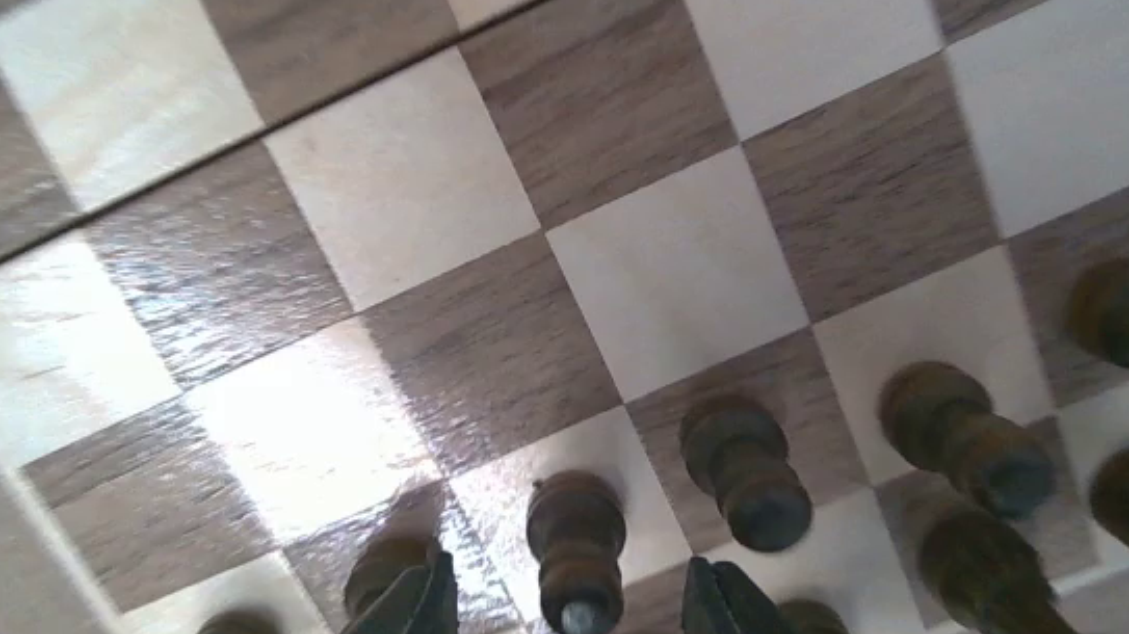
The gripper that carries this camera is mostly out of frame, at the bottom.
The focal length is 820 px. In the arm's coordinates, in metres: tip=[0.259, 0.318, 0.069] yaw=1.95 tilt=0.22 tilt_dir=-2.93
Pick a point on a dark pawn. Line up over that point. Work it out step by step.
Dark pawn: pixel (938, 418)
Where the gripper would land: (566, 524)
Offset right in the image ~ 0.053 m
Offset up in the image ~ 0.014 m
Image right, in the arm's axes = (cos(yaw), sin(yaw)) = (cos(1.95), sin(1.95)) = (-0.370, 0.929)
Image up, in the arm's axes = (-sin(yaw), cos(yaw)) = (-0.929, -0.370)
Move = offset right * image right + offset up * image up = 0.053 * (-0.370, 0.929) + 0.014 * (-0.929, -0.370) = (-0.033, 0.044) m
Target = tip + move = (0.259, 0.318) + (-0.033, 0.044) = (0.226, 0.362) m
Length of the move = sqrt((-0.033)**2 + 0.044**2) = 0.055 m
Lined up already (within 0.02 m)? 0.055 >= 0.02, so no
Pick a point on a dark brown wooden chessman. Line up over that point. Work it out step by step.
Dark brown wooden chessman: pixel (980, 568)
Where the gripper would land: (566, 524)
Offset right in the image ~ 0.062 m
Offset up in the image ~ -0.011 m
Image right, in the arm's axes = (cos(yaw), sin(yaw)) = (cos(1.95), sin(1.95)) = (-0.370, 0.929)
Image up, in the arm's axes = (-sin(yaw), cos(yaw)) = (-0.929, -0.370)
Move = offset right * image right + offset up * image up = 0.062 * (-0.370, 0.929) + (-0.011) * (-0.929, -0.370) = (-0.013, 0.062) m
Target = tip + move = (0.259, 0.318) + (-0.013, 0.062) = (0.246, 0.380) m
Length of the move = sqrt((-0.013)**2 + 0.062**2) = 0.063 m
Lined up already (within 0.02 m)? 0.063 >= 0.02, so no
